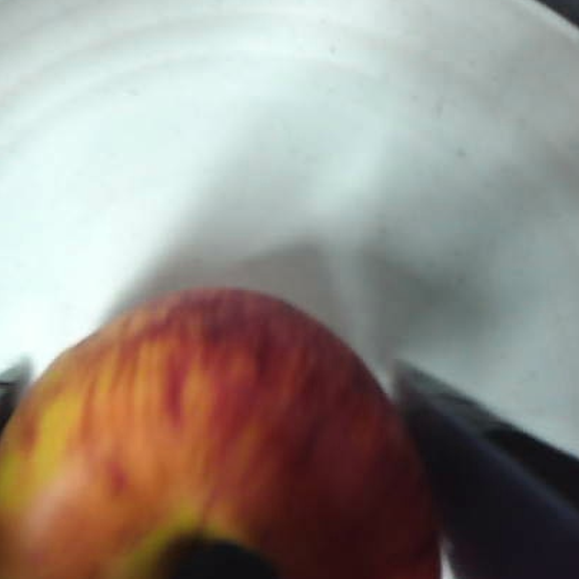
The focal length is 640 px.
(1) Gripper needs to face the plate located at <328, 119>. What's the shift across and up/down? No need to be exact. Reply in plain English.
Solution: About 2 cm right and 5 cm up.
